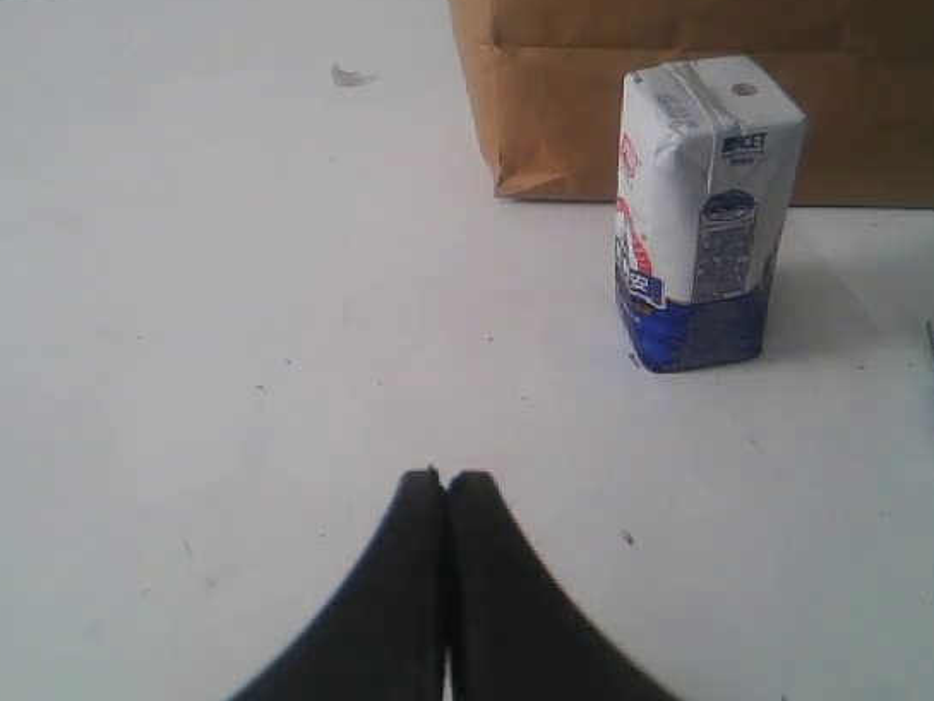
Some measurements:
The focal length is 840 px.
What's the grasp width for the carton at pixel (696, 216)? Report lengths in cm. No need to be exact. 5 cm
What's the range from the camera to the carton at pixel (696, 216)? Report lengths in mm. 230 mm
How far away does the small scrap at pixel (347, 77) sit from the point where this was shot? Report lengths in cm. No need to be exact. 48 cm
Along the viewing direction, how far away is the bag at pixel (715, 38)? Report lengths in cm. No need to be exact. 28 cm
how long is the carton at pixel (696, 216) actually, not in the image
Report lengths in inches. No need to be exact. 4 in
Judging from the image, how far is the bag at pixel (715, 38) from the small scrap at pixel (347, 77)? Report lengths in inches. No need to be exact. 10 in
